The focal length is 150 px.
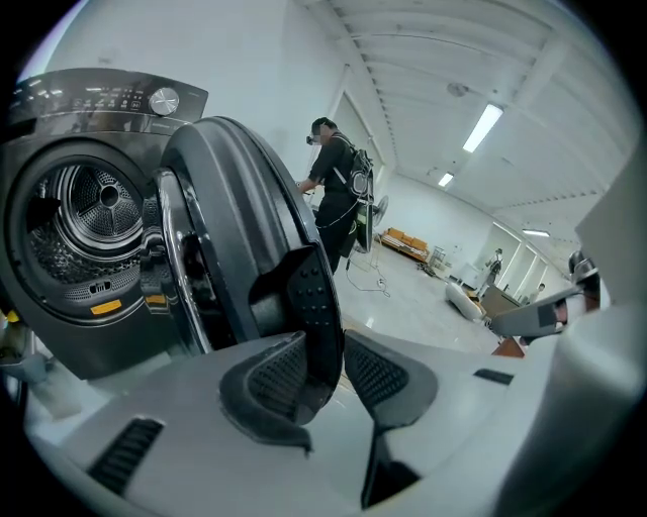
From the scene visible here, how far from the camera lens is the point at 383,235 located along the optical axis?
499.0cm

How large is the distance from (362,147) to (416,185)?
2.91 meters

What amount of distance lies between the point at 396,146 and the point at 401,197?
1.82 m

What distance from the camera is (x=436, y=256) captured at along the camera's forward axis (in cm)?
445.9

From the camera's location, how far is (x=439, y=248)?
445.6cm

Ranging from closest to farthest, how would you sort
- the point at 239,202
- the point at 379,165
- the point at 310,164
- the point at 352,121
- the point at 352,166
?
the point at 239,202 < the point at 352,166 < the point at 310,164 < the point at 352,121 < the point at 379,165

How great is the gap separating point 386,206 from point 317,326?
3692mm

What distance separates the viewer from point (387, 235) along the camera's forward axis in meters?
4.96

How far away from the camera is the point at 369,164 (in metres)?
1.05

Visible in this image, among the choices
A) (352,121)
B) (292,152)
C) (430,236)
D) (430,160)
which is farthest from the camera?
(430,236)

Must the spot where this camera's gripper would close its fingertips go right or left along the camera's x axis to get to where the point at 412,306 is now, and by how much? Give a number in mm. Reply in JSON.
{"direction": "right", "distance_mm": 1315}

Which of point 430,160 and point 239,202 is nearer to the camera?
point 239,202

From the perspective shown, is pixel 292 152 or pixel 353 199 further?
pixel 292 152

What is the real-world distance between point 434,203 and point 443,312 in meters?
3.82

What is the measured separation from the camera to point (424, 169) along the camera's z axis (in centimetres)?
362.0

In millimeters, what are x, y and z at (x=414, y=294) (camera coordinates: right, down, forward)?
(1600, 628, 2398)

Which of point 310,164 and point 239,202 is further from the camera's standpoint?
point 310,164

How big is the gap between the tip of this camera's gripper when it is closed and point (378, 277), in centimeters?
260.6

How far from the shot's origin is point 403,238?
480.0cm

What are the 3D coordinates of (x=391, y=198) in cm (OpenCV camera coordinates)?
(236.6, -208.2, 482.5)

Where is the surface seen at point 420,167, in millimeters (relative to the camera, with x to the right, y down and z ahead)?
(2829, -2681, 3637)

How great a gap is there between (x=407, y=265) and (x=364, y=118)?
362.6 centimetres

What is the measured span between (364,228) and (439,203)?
4.88 m

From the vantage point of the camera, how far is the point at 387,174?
4543mm

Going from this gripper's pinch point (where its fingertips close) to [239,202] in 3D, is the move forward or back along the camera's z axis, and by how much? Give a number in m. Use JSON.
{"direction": "back", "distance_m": 0.024}

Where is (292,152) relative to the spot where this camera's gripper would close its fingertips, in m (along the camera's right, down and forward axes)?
(-0.319, -1.132, 1.252)

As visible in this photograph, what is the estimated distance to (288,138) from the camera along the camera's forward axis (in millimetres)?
1225
